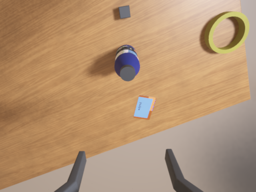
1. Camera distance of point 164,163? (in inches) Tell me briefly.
From the lens, point 164,163 is about 80.8 in away.
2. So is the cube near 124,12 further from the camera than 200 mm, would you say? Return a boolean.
true
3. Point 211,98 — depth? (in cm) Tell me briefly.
The range from the camera to point 211,98 is 50.5 cm.
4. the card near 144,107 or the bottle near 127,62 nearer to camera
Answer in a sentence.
Of the card near 144,107 and the bottle near 127,62, the camera is closer to the bottle.
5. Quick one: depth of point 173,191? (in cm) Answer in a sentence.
Relative to the camera, point 173,191 sits at a depth of 235.4 cm.
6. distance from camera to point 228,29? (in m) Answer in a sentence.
The estimated depth of point 228,29 from the camera is 0.408 m.
